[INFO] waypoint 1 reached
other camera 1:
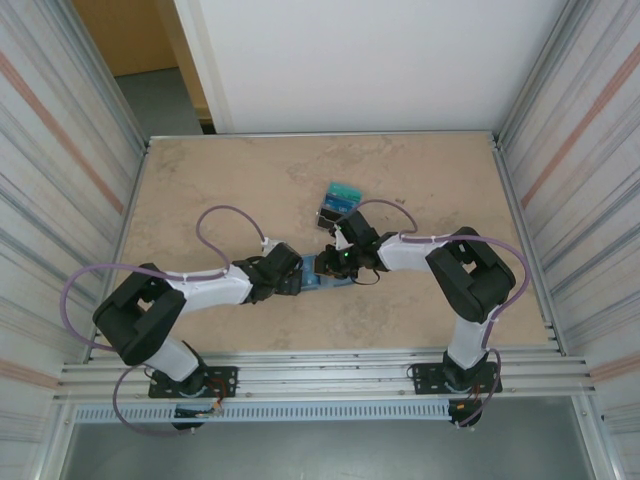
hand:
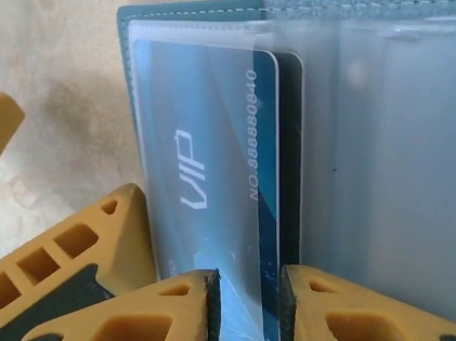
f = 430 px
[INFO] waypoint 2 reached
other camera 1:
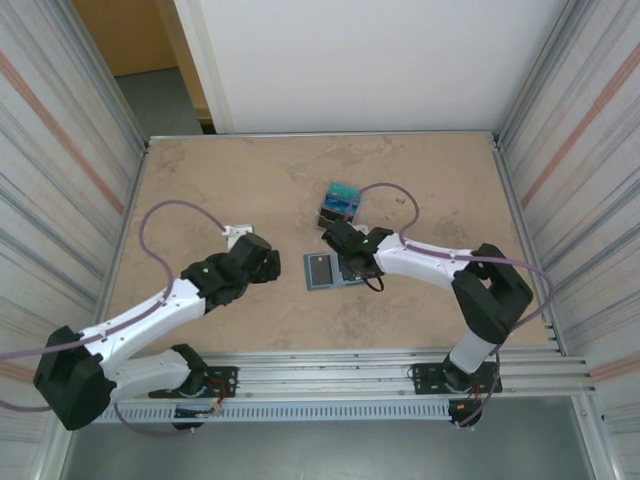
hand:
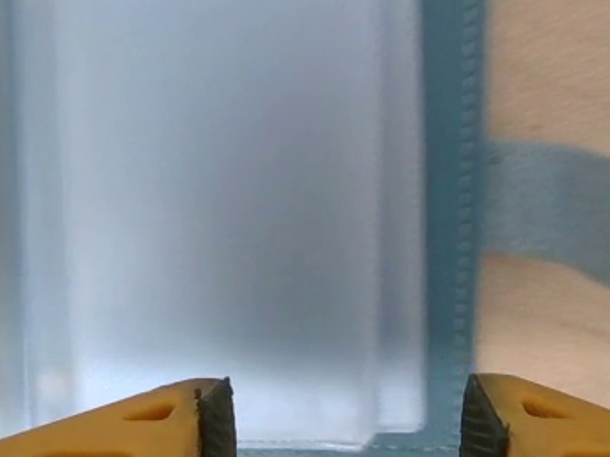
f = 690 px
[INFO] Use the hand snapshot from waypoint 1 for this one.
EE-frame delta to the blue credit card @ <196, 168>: left: 13 mm / up: 18 mm / forward: 20 mm
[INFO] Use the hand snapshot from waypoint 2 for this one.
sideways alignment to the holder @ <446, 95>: right: 18 mm
